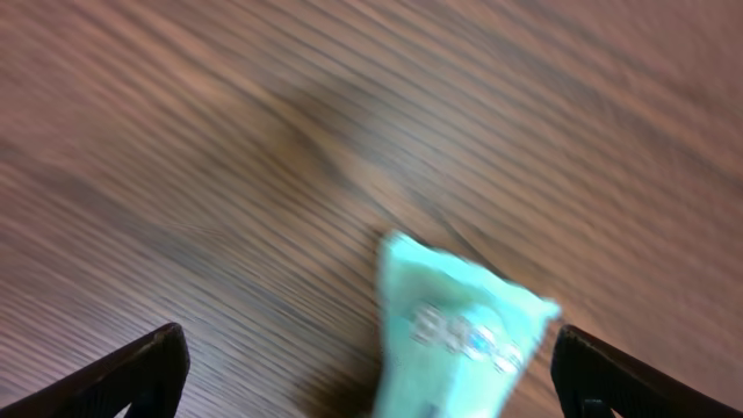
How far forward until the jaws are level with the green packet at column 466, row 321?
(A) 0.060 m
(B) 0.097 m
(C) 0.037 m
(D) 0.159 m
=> A
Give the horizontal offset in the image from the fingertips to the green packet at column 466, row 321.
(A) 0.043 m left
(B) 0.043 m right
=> B
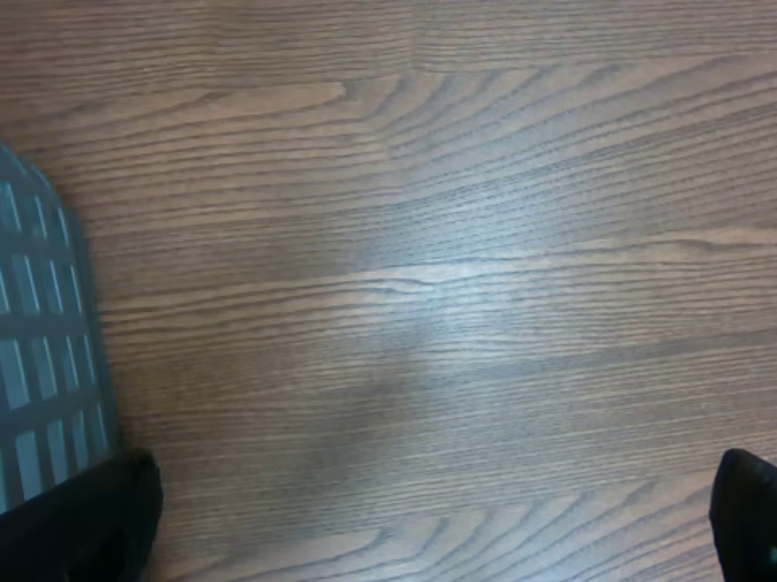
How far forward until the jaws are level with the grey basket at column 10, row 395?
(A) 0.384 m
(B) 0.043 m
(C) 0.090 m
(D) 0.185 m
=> C
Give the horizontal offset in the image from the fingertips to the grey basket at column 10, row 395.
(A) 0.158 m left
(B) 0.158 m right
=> A
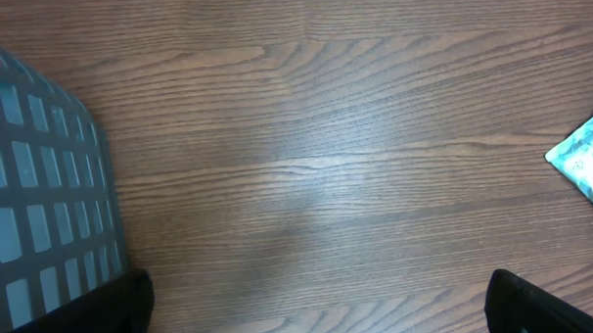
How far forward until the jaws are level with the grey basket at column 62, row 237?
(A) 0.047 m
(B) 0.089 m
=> B
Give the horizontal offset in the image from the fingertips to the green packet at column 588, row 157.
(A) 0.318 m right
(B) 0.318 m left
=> A
